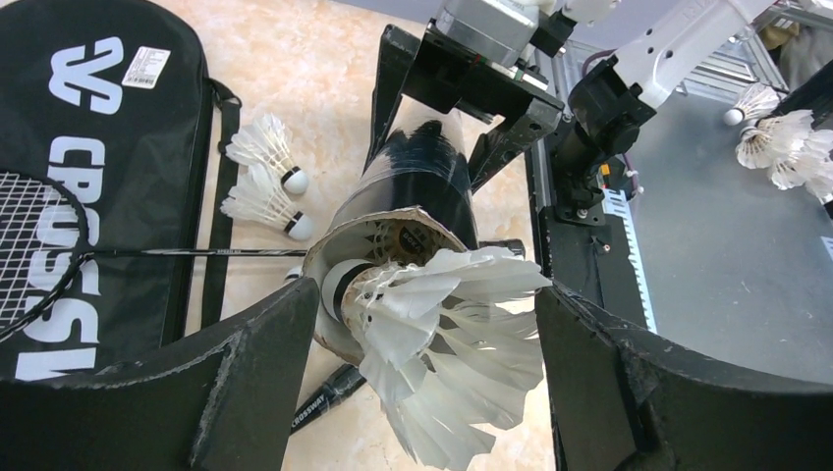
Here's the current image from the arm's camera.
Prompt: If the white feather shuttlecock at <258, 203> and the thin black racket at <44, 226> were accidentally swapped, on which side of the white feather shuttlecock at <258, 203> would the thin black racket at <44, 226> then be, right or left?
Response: right

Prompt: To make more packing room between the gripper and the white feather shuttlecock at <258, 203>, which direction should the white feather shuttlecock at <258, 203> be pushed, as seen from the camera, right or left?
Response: left

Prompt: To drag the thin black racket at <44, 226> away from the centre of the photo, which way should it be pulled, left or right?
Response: left

